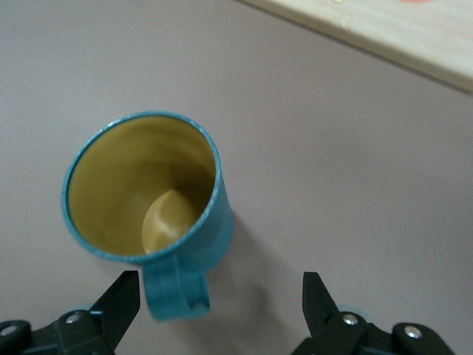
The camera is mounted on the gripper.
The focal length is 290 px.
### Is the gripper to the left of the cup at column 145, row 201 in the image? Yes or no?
no

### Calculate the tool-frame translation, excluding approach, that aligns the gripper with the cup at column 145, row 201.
Left 5.5 centimetres and up 4.4 centimetres.

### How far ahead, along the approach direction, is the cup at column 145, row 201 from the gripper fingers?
About 3.9 centimetres.

